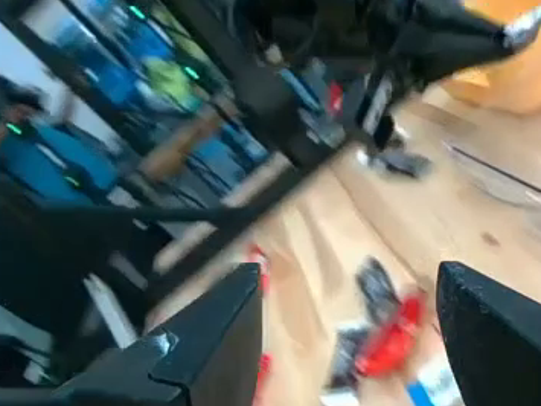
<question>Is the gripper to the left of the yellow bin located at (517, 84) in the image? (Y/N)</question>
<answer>Y.</answer>
